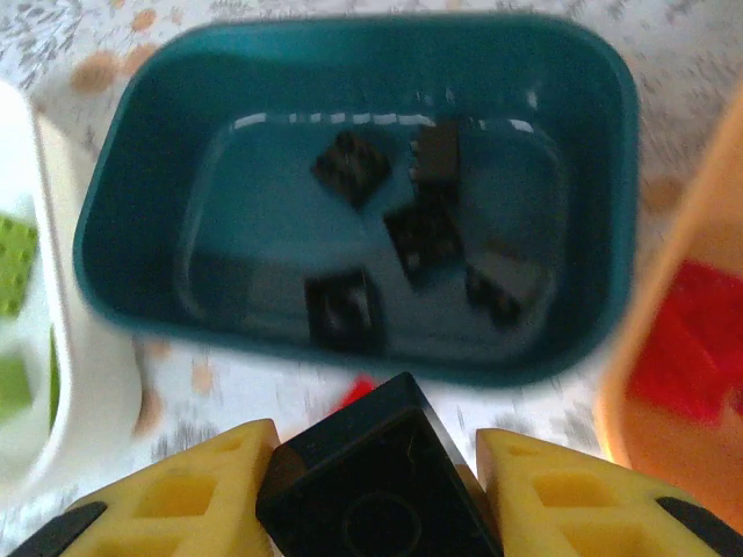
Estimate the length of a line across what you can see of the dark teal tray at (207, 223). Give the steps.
Real size ≈ 24.3 cm
Edges: (103, 148), (634, 216)
Size in the image = √((634 − 103)² + (216 − 148)²) = 535 px
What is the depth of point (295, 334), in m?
0.245
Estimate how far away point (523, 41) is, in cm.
20.0
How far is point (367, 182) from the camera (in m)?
0.243
